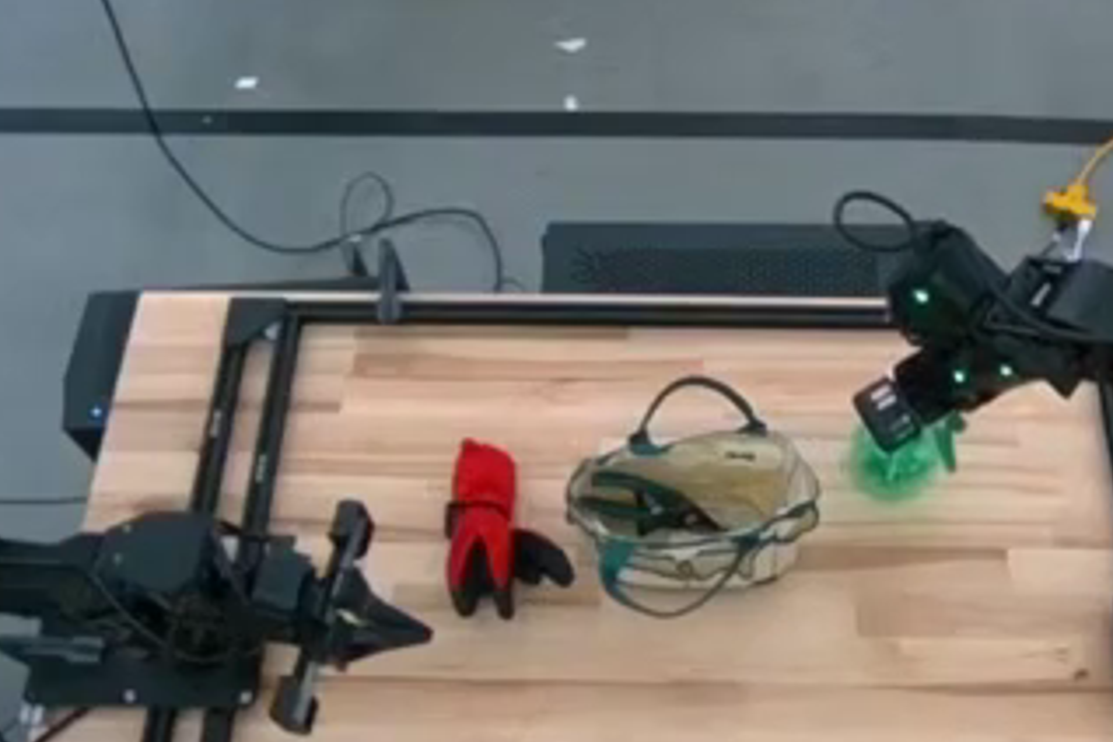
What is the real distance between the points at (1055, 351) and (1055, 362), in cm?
0.8
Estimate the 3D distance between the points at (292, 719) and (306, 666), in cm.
5.2
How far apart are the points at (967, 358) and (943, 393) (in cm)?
6.2
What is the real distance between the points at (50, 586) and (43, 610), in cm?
7.8
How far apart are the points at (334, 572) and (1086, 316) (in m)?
0.584
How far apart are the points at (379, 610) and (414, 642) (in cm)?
3.7
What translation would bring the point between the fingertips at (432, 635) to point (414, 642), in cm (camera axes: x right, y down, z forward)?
-1.2, 0.4, -0.7
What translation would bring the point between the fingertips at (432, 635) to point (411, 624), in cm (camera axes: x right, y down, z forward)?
-1.5, -0.9, -0.5
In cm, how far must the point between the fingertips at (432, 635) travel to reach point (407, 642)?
2.0
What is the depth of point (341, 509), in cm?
87.7
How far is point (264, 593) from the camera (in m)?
0.795
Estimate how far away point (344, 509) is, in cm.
87.7
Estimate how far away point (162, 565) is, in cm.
78.2
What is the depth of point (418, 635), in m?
0.863
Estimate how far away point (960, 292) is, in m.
0.804
